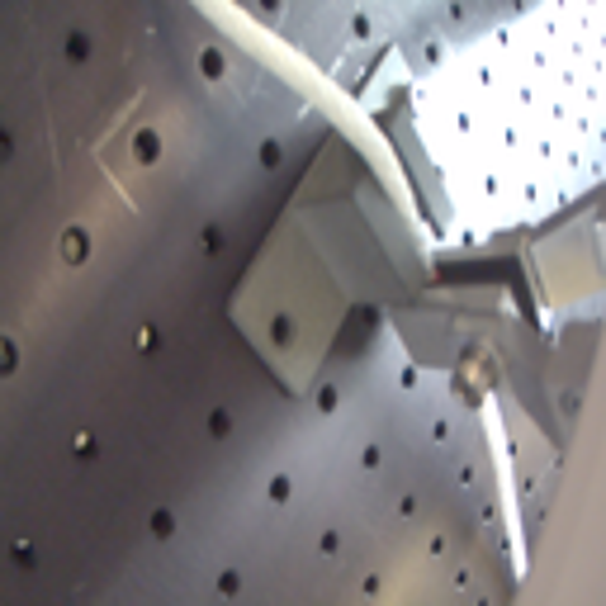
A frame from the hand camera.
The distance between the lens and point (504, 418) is 207 millimetres.
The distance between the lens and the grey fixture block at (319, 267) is 139 millimetres.
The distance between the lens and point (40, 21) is 95 millimetres.
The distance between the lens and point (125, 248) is 111 millimetres.
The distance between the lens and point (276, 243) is 130 millimetres.
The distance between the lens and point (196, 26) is 118 millimetres.
